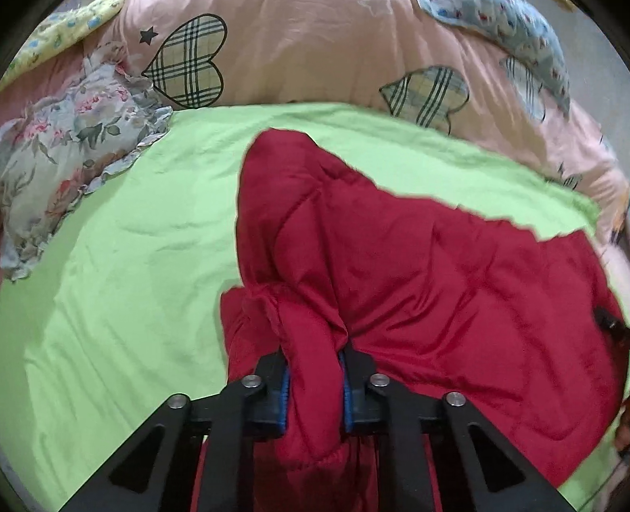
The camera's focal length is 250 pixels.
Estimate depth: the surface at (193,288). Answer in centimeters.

24.3 centimeters

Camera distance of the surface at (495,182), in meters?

0.459 meters

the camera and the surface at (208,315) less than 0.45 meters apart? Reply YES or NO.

YES

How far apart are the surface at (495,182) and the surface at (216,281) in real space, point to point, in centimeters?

59.6 centimeters

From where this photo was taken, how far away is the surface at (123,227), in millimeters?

284 millimeters

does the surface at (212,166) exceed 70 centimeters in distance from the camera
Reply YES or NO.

NO

